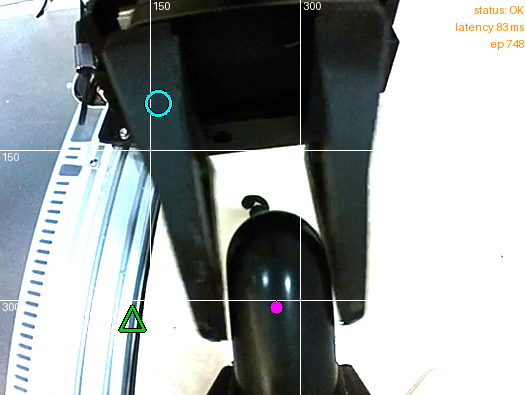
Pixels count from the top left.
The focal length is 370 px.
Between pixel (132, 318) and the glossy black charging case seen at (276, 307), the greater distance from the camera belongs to pixel (132, 318).
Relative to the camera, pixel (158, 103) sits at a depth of 8.3 centimetres.
